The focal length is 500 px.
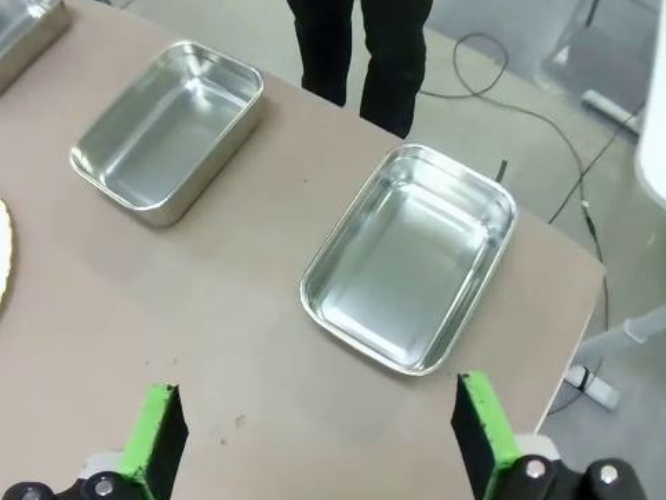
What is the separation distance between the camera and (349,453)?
38.1 cm

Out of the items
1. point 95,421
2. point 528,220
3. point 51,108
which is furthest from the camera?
point 51,108

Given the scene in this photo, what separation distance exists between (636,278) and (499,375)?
1190mm

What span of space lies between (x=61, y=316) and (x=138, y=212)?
128mm

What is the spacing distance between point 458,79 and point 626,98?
2.250 ft

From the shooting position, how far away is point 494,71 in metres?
1.636

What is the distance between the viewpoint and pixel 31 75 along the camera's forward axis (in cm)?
53.6

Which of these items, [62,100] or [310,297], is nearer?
[310,297]

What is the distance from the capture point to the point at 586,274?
442mm

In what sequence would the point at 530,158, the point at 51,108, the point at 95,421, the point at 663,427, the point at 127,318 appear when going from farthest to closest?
the point at 530,158
the point at 663,427
the point at 51,108
the point at 127,318
the point at 95,421

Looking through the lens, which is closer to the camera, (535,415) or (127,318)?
(535,415)

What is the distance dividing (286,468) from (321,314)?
13.2cm

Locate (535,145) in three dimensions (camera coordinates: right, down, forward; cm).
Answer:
(66.2, -33.6, 150.9)

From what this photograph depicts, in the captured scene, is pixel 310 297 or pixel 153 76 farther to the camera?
pixel 153 76

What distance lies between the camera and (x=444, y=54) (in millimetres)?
1663

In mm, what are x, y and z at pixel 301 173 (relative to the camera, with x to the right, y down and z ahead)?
(-30, -74, 481)

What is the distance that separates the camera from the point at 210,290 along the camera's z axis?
17.00 inches

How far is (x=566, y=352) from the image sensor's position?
0.410m

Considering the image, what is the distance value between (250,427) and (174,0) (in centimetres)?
190.7

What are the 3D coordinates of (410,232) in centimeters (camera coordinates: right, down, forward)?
(7.1, -1.6, 45.2)

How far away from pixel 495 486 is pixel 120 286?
40.6 centimetres

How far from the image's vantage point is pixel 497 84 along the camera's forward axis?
63.50 inches

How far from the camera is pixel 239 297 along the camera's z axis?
1.412 feet
